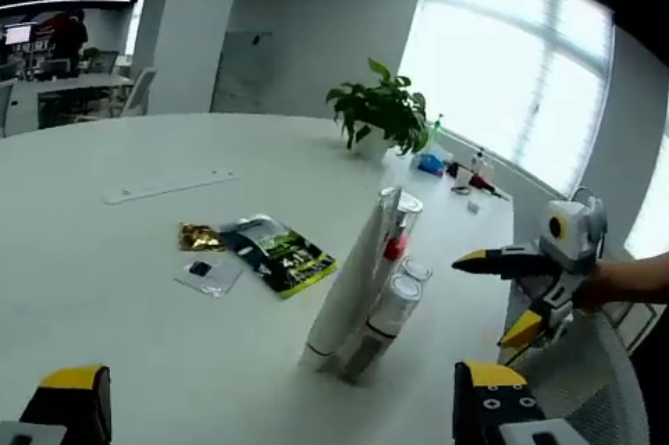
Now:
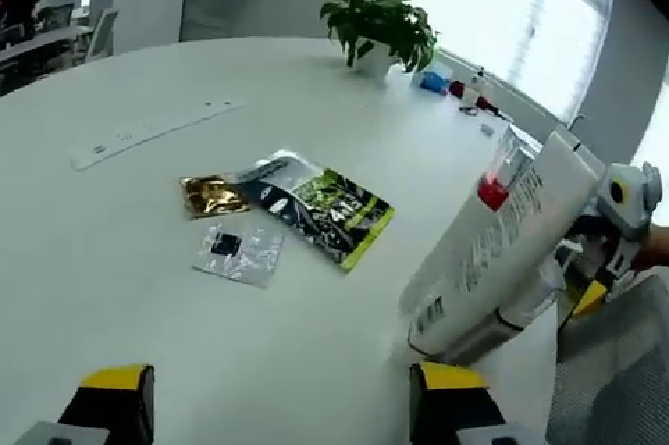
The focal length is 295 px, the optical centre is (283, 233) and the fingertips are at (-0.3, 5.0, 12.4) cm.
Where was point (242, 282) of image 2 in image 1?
[206, 295]
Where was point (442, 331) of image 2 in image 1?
[333, 337]
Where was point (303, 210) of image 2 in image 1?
[262, 256]
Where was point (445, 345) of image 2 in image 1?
[336, 348]
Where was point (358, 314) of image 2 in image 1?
[283, 328]
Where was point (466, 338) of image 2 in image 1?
[351, 343]
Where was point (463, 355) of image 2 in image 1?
[354, 361]
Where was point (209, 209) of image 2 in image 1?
[195, 246]
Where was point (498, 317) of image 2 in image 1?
[369, 325]
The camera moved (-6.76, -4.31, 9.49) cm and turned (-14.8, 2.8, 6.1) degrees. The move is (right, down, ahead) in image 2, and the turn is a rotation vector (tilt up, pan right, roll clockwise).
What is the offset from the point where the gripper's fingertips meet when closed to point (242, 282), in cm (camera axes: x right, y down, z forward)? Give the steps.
Match in image 1: (206, 295)
Lens distortion: small
Corrected for the turn = (206, 295) rotated by (14.8, -2.8, -6.1) degrees = (195, 227)
Shift in y = 227 − 282 = -55 px
Pixels from centre = 227 − 233 = -6 px
Depth = (focal length × move down − pixels from centre × move ahead) ÷ shift = (295 × (-4.31) − (-6) × 9.49) ÷ (-55) = (-1271.45 − (-56.94)) ÷ (-55) = -1214.51 ÷ (-55) = 22.1 cm
Right of the camera ≈ -3.1 cm
Down from the camera ≈ 3.8 cm
Offset = (right, down, depth) − fingertips = (-3.1, 3.8, 22.1) − (-0.3, 5.0, 12.4) = (-2.8, -1.2, 9.7) cm
Is that point where the fingertips would close? no
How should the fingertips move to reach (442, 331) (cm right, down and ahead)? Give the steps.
Match in image 1: (333, 337)
Lens distortion: too large to triangulate
Depth ≈ 14.9 cm
Right of the camera ≈ 9.4 cm
Down from the camera ≈ 5.8 cm
Offset = (right, down, depth) − fingertips = (9.4, 5.8, 14.9) − (-0.3, 5.0, 12.4) = (9.7, 0.8, 2.5) cm
Is that point where the fingertips would close? no
